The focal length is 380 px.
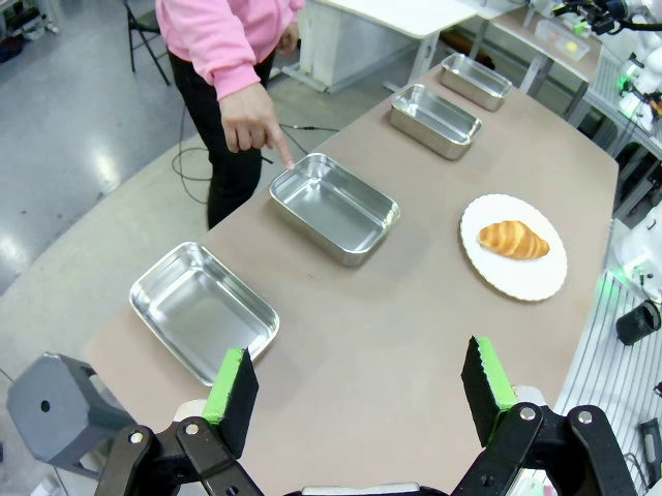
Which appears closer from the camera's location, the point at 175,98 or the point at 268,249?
the point at 268,249

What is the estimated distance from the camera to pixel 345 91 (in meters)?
2.28

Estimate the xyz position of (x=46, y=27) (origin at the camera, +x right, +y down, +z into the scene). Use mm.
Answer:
(-3016, -2398, 2579)

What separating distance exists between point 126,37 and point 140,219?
209.1cm

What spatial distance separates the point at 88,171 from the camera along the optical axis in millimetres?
1746

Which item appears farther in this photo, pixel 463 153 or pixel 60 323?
pixel 60 323

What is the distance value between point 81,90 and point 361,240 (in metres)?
2.66

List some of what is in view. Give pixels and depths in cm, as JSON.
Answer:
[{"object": "bread", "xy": [514, 241], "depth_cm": 58.4}, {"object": "container", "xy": [333, 207], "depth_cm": 62.0}]

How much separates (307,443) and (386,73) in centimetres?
258.7

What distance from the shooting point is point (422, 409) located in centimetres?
46.5

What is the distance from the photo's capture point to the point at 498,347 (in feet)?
1.72

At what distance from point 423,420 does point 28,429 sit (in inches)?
40.07

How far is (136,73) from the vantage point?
2.23 meters

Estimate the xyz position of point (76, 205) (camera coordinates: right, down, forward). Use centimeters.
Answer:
(-132.6, -25.3, 162.8)

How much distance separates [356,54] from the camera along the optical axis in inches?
83.48

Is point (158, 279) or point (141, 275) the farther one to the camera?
point (141, 275)

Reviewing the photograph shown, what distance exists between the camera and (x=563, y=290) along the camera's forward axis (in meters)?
0.60

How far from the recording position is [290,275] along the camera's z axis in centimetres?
55.0
